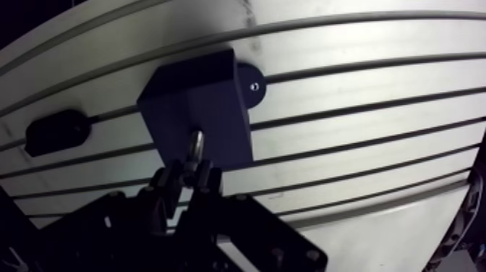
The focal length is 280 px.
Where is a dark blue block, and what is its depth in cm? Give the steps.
Location: (189, 101)
Opposite edges: (148, 127), (244, 104)
Size in the image = √((244 − 148)² + (127 − 104)²) = 99 px
Physical size ≈ 7.5 cm
Distance = focal length × physical size ÷ size in the image = 280 × 7.5 ÷ 99 = 21.2 cm
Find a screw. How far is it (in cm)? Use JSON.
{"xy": [255, 86], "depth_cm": 25.3}
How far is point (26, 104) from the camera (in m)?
0.267
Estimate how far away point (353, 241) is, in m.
0.414
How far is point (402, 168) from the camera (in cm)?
33.4
